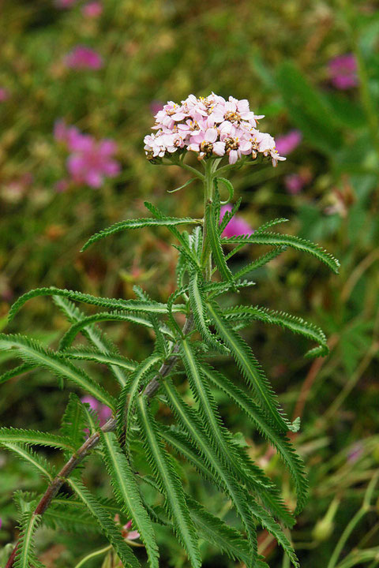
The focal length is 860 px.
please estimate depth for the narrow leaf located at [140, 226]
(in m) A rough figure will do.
~0.31 metres
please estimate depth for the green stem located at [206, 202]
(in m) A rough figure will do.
~0.31 metres
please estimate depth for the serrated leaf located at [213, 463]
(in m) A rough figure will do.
~0.30 metres
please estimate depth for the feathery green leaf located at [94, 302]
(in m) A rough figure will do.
~0.30 metres
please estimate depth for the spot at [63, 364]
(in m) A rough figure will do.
~0.33 metres
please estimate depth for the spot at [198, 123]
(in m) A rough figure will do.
~0.30 metres
